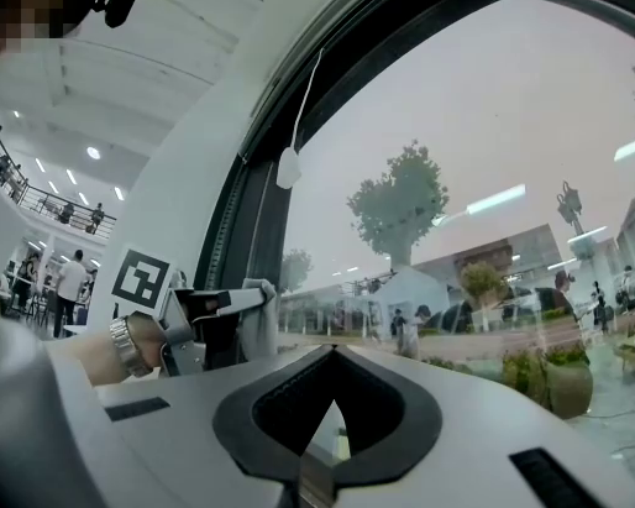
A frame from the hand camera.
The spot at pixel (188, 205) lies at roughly 479 mm from the camera.
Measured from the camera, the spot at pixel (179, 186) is 475 mm away.
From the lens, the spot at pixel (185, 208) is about 473 mm away.
